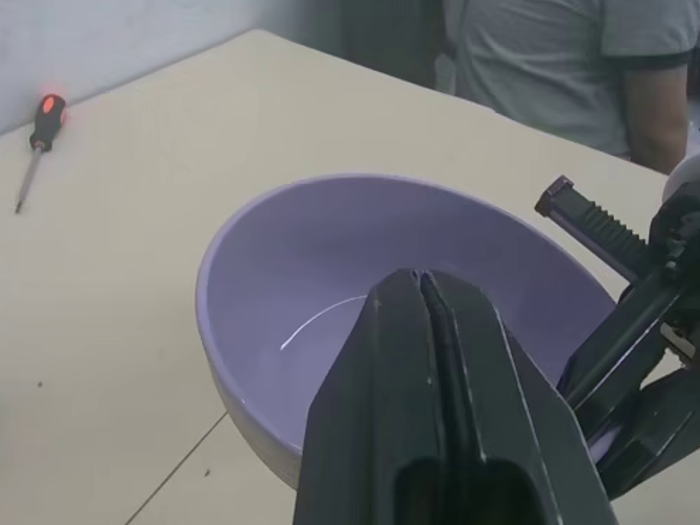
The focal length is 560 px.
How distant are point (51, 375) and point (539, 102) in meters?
0.768

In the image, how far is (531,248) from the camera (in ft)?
0.736

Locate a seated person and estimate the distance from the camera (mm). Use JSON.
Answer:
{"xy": [580, 13], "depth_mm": 785}

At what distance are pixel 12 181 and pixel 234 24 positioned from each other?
1.323 ft

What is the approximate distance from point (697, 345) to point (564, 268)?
7.4 cm

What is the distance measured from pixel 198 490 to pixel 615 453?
237mm

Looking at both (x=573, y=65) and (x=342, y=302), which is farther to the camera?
(x=573, y=65)

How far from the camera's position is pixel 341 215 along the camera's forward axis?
22.5cm

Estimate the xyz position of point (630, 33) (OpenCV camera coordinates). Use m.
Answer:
(0.400, -0.329, 0.764)

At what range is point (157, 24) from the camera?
2.225 ft

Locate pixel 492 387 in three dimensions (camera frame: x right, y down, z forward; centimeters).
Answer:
(1.6, 1.4, 6.3)

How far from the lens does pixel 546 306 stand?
8.46 inches

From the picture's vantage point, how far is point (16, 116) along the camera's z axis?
57.3 centimetres

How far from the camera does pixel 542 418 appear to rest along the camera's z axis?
62mm

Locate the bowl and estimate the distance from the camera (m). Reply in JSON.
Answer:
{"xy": [324, 266], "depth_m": 0.224}

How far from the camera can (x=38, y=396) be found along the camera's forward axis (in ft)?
1.104

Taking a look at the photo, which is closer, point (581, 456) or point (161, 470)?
point (581, 456)

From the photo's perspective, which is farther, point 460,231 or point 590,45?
point 590,45

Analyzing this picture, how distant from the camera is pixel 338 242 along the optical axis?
0.227m
